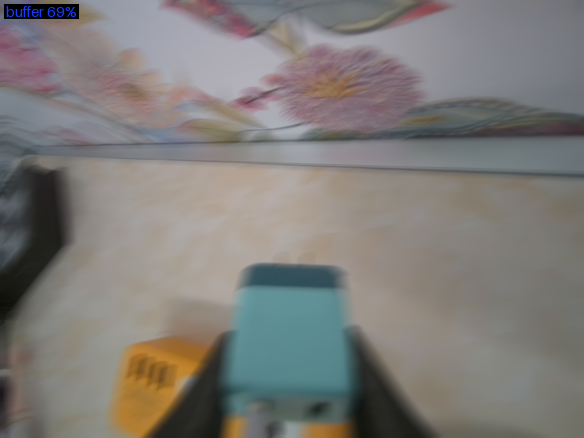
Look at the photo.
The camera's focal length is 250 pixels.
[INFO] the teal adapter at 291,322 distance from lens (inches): 3.2
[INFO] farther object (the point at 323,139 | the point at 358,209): point at 323,139
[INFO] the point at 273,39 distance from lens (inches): 5.2
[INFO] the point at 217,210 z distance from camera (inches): 8.7
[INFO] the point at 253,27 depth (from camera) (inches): 5.0
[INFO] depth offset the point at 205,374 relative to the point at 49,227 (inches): -9.4
